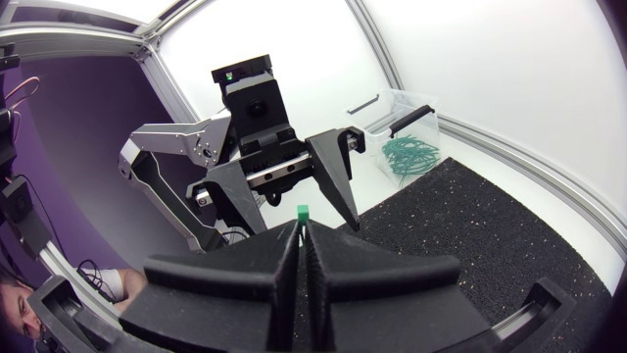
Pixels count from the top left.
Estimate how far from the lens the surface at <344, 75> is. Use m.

0.754

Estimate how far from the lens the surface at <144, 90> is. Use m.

1.321

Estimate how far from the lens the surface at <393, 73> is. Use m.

0.732

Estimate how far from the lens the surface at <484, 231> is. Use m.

0.279

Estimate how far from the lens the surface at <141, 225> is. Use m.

1.143

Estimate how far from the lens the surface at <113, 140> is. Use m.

1.064

